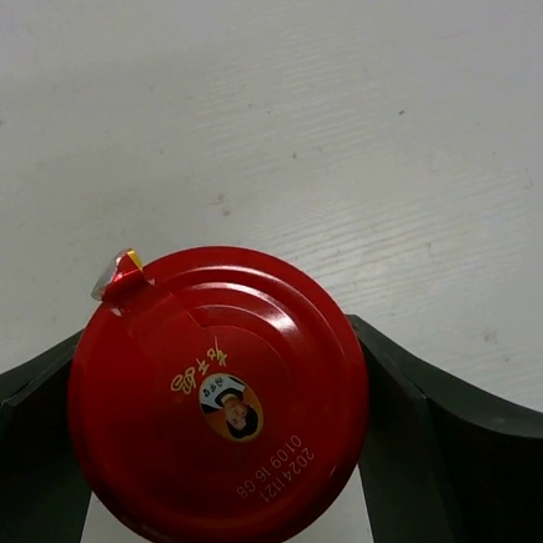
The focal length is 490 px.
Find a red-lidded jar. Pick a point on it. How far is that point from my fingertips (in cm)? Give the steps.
Where the fingertips would meet: pixel (227, 329), depth ≈ 14.9 cm
Red-lidded jar: pixel (219, 392), depth ≈ 9.6 cm
Ahead = object depth − fingertip depth = 9.6 − 14.9 = -5.3 cm
Right of the fingertips ≈ 0.0 cm
Down from the fingertips ≈ 0.6 cm
Straight-line distance = √(ahead² + right² + down²) = √((-5.3)² + 0.0² + 0.6²) = 5.3 cm
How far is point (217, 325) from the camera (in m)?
0.101
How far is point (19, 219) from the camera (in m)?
0.258
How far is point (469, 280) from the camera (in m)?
0.240
